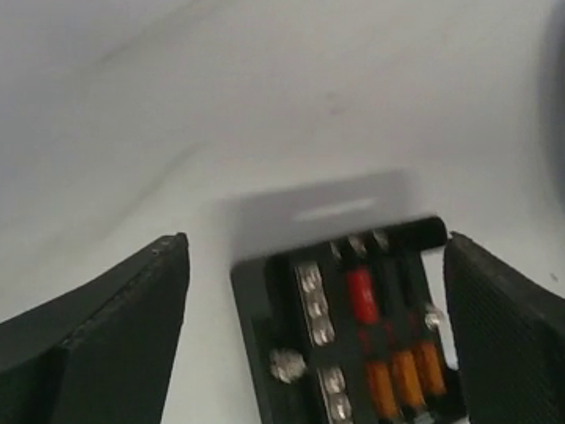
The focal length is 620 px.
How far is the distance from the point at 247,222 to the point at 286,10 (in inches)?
3.91

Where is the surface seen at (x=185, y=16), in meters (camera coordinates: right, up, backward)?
(-0.040, 0.081, -0.253)

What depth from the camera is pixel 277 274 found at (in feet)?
0.745

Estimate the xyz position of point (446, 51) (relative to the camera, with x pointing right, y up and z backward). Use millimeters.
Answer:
(87, 86, -318)

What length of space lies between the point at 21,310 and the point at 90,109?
0.248ft

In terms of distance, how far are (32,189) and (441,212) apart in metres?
0.186

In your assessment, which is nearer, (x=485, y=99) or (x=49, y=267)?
(x=49, y=267)

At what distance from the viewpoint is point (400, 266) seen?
0.256 metres

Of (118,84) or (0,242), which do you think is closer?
(0,242)

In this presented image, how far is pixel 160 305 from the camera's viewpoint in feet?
0.436

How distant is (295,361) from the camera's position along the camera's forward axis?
0.761 ft

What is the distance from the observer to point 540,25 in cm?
35.5

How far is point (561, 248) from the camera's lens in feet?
1.107

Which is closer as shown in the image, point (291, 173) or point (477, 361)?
point (477, 361)

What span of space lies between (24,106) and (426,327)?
179 mm

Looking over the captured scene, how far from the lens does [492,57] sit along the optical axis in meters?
0.332

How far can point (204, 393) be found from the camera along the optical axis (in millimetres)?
239
